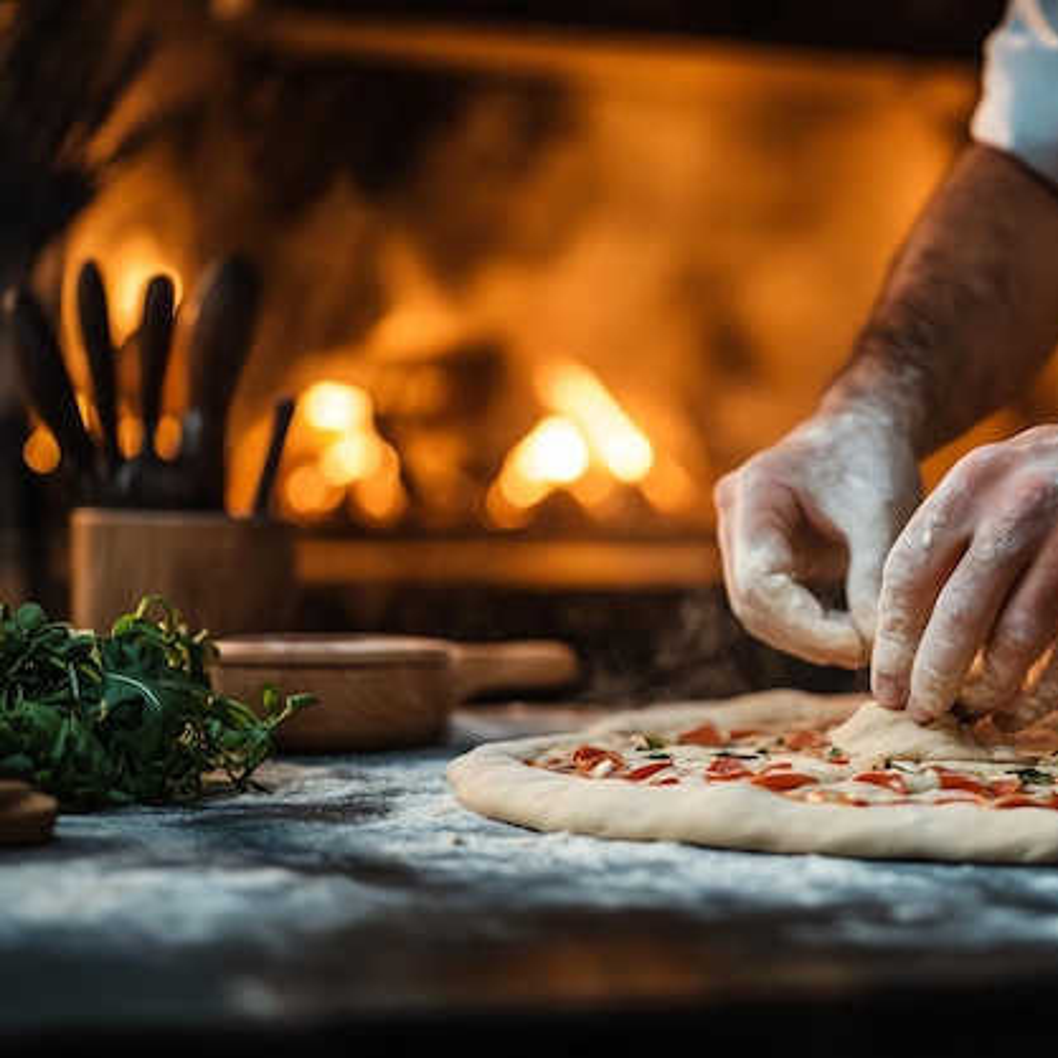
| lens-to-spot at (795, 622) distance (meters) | 1.22 |
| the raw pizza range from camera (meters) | 1.09 |
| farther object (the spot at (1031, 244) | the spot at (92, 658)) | spot at (1031, 244) |
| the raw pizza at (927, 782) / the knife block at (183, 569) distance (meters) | 0.44 |
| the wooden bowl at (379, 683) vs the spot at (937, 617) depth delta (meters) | 0.19 |
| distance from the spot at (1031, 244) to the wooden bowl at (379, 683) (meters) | 0.44 |
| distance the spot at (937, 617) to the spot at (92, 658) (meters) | 0.35 |
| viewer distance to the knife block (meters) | 1.34 |
